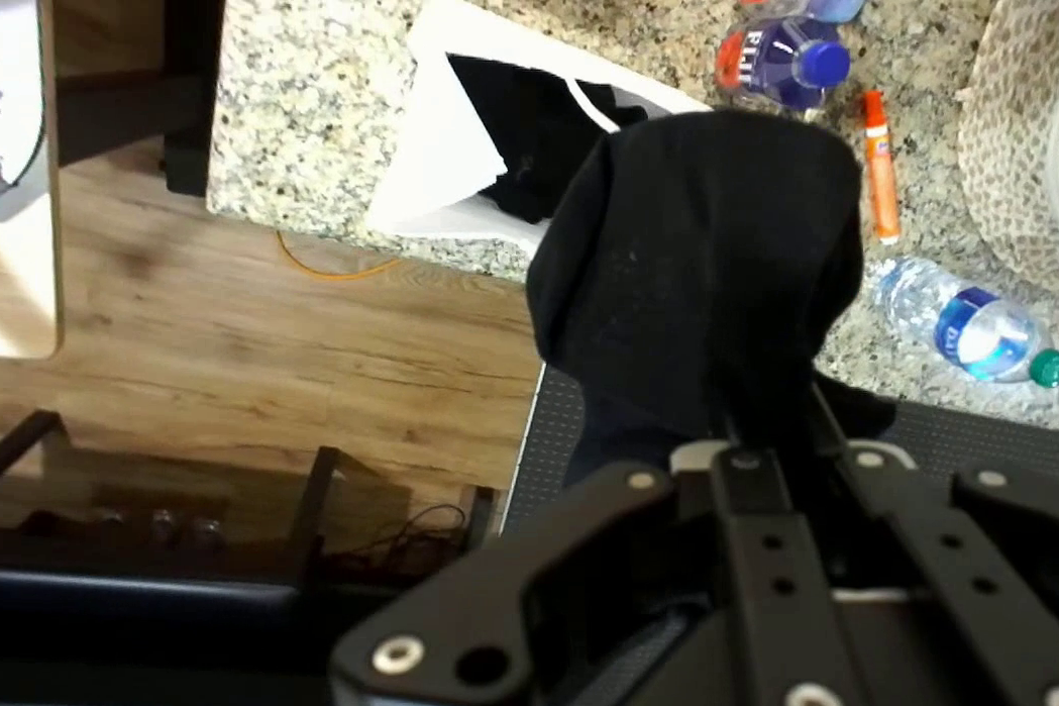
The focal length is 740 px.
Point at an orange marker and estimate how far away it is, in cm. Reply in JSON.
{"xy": [877, 124], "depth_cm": 60.5}
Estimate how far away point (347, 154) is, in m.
0.648
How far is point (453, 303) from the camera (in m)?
1.606
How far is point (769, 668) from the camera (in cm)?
7.3
